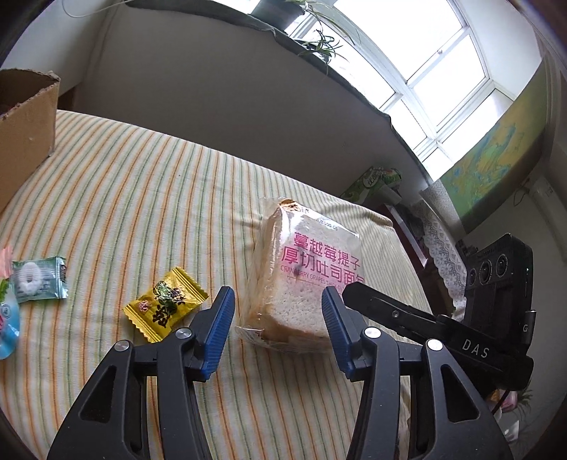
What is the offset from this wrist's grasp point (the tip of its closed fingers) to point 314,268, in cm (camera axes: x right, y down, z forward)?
(2.3, -1.3, 0.7)

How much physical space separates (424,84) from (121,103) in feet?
5.877

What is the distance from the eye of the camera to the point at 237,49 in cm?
37.2

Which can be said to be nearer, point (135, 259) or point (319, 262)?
point (135, 259)

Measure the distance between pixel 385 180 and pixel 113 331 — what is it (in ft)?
2.778

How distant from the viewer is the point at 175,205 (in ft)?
0.451

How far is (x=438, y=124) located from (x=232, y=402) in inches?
84.62

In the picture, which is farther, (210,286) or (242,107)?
(242,107)

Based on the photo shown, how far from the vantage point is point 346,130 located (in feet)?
2.016

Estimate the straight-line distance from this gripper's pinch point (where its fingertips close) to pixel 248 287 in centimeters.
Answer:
1.9

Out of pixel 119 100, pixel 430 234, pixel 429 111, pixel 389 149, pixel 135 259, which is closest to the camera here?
pixel 135 259

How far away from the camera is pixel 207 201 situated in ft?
0.521

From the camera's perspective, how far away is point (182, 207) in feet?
0.461

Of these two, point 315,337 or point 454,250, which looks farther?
point 454,250

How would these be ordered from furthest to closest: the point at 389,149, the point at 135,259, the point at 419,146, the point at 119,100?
the point at 419,146 > the point at 389,149 > the point at 119,100 > the point at 135,259

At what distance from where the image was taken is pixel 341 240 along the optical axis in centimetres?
16.9

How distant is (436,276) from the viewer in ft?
2.866

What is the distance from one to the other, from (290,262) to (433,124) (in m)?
2.016

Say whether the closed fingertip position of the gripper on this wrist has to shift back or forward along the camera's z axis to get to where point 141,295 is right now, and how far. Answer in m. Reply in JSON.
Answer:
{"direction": "back", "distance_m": 0.038}

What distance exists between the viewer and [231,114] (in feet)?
1.712

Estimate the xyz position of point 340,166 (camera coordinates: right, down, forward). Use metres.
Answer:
(0.219, -0.248, 0.743)

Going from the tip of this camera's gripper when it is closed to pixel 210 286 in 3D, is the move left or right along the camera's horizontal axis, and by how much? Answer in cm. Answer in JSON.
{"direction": "left", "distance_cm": 4.0}

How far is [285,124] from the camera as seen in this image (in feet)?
1.872

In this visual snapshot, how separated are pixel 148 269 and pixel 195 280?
0.094ft

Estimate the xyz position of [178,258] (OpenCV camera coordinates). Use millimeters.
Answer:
(-59, 14, 119)

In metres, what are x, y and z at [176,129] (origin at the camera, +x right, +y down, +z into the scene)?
(-0.286, -0.294, 0.510)

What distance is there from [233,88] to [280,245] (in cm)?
51.5
